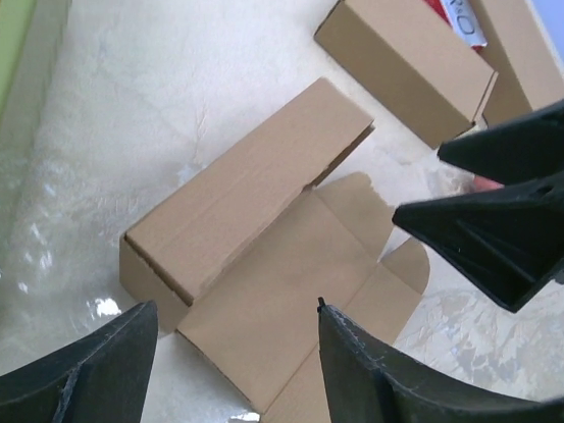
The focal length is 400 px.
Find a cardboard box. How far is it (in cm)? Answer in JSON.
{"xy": [391, 42], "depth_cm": 37.5}
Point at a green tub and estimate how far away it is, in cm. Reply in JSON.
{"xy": [3, 104], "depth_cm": 11.9}
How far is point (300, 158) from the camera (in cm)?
23.9
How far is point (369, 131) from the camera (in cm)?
27.4
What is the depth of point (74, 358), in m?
0.09
